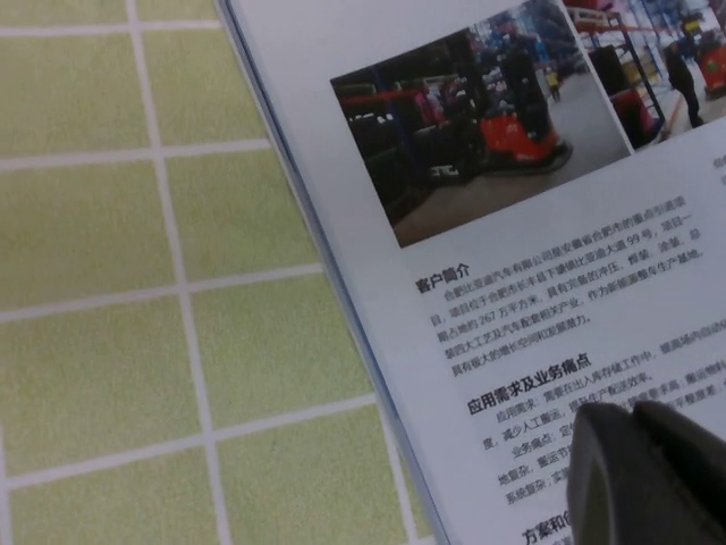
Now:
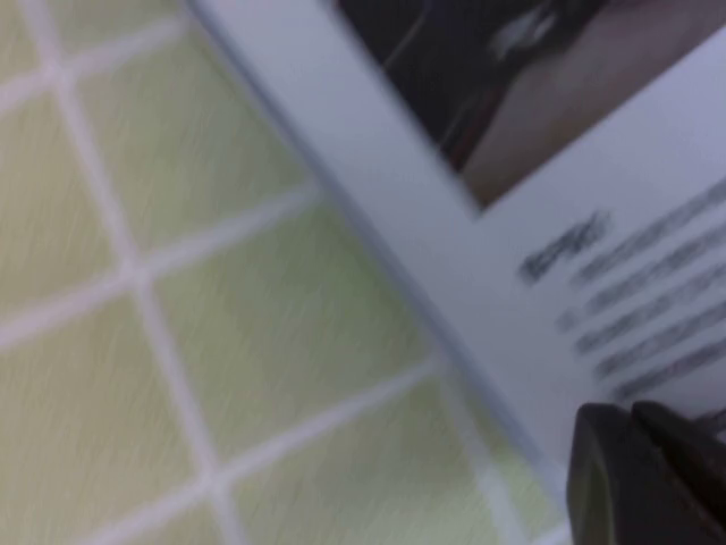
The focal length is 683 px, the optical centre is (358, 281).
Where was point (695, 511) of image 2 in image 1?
on the gripper
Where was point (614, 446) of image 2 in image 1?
on the gripper
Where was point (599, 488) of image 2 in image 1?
on the gripper
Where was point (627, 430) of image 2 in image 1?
on the gripper
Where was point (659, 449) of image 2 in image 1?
on the gripper
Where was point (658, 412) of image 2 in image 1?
on the gripper
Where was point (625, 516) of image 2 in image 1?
on the gripper
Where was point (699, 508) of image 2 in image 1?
on the gripper
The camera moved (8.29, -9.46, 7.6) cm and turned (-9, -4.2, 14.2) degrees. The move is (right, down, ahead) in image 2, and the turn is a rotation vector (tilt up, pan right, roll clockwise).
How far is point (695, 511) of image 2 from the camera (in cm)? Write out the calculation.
Match in image 1: it moves with the camera, so can't triangulate
Estimated depth ≈ 7.8 cm
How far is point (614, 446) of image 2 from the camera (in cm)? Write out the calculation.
Match in image 1: it moves with the camera, so can't triangulate
Estimated depth ≈ 9.4 cm
